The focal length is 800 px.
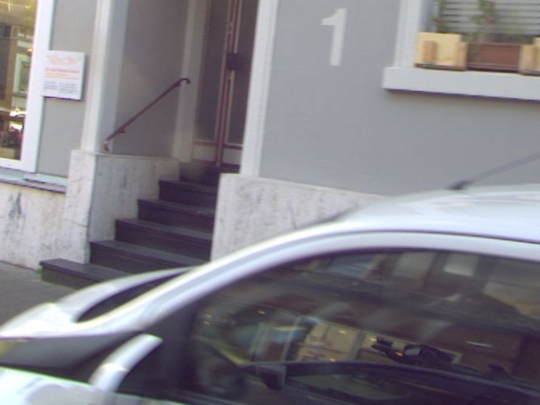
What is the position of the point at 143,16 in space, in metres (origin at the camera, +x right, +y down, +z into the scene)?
(-1.13, -1.61, 7.13)

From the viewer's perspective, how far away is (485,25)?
5.18 metres

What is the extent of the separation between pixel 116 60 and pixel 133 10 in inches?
18.1

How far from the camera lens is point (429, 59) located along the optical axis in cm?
530

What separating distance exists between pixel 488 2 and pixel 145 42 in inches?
129

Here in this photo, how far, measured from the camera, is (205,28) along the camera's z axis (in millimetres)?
7754

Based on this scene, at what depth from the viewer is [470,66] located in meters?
5.15

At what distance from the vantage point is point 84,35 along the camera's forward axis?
22.9ft

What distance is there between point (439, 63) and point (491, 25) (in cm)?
40

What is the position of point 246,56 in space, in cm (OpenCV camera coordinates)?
(-22, -136, 769)

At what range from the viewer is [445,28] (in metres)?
5.36

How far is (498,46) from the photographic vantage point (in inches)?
199

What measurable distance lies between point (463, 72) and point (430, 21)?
18.7 inches

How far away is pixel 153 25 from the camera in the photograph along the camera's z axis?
7265 millimetres

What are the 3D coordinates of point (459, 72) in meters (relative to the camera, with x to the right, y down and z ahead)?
(1.23, -0.82, 5.19)

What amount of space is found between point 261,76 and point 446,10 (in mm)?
1478

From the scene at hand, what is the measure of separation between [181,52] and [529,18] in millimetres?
3582

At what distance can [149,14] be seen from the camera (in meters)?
7.19
